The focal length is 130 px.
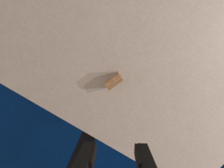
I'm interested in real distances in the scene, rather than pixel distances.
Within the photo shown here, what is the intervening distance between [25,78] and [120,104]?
317 mm

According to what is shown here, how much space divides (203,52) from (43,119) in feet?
4.492

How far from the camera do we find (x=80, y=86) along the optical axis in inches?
17.13

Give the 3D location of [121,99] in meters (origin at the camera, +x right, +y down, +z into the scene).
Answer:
(0.031, 0.051, 0.440)

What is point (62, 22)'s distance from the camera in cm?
39.2

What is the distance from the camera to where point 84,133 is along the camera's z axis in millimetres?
779

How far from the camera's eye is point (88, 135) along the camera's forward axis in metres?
0.762

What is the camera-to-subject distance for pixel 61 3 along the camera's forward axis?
15.00 inches

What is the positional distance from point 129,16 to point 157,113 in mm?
316

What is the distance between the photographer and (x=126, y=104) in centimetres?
44.3

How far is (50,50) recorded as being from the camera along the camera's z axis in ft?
1.353

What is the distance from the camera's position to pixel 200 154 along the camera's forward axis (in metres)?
0.476

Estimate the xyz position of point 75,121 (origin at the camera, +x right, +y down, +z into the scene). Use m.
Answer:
(-0.126, 0.129, 0.464)

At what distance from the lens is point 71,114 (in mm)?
458

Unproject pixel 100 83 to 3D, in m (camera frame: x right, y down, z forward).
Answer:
(-0.037, -0.002, 0.430)

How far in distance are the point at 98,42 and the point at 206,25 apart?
0.317 m

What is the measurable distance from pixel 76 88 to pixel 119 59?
168 millimetres
